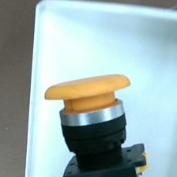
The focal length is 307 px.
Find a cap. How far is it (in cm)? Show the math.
Position in the image: (88, 88)
Edges: (85, 78), (91, 110)
Size in the image = √((91 - 85)² + (110 - 78)²) = 33 px
True size ≈ 1.4 cm
Distance from the camera = focal length · true size / size in the image = 307 · 1.4 / 33 = 13.0 cm
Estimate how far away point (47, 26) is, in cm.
24.3
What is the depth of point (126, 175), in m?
0.130
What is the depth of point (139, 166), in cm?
13.4
